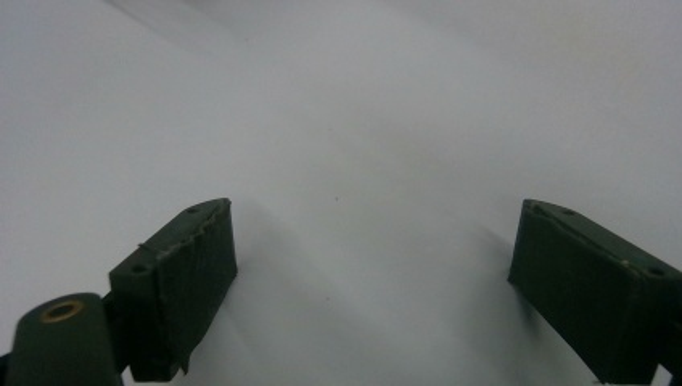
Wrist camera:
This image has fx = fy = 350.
From where the picture was taken, the surface at column 396, row 44 is about 14.7 cm away.
From where the picture was taken, the surface at column 280, row 155 is about 12.2 cm away.
From where the picture was taken, the surface at column 208, row 160 is about 12.1 cm away.
